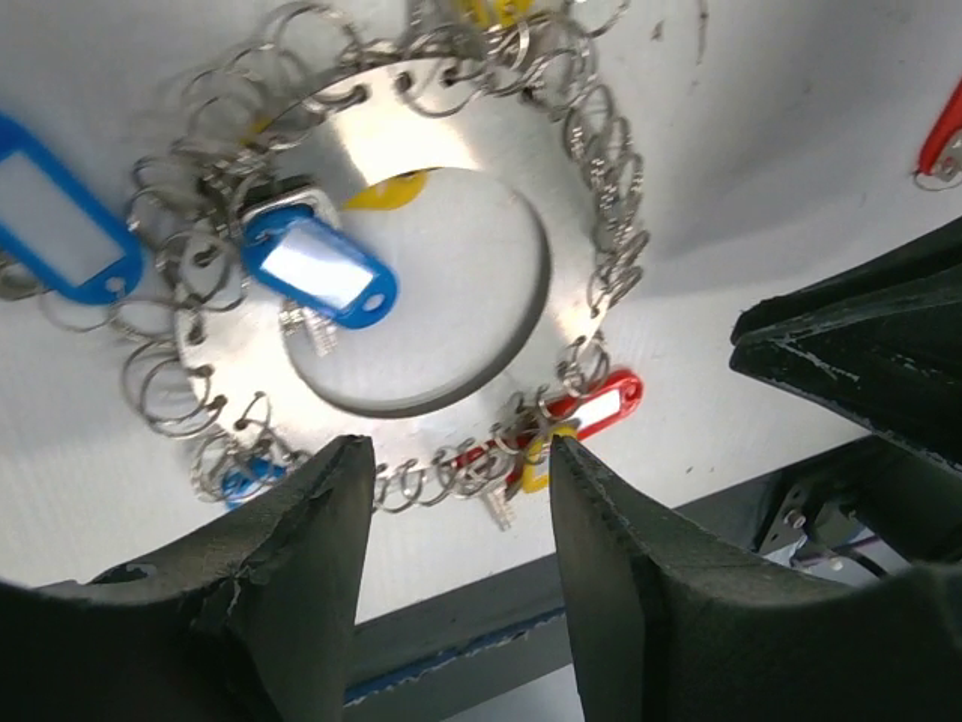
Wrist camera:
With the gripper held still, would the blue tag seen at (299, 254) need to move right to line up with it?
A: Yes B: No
A

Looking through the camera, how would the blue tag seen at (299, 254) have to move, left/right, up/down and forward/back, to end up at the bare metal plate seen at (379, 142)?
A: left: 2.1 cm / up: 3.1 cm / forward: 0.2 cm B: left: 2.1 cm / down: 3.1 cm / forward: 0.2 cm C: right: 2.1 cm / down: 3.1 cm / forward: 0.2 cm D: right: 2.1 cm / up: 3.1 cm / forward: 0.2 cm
D

